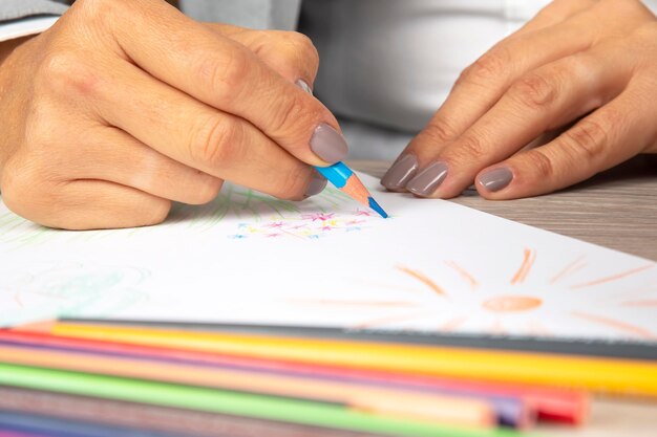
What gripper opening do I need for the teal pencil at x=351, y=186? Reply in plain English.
My estimate is 0.007 m.
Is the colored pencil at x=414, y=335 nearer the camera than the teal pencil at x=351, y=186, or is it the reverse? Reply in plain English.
The colored pencil is nearer the lens.
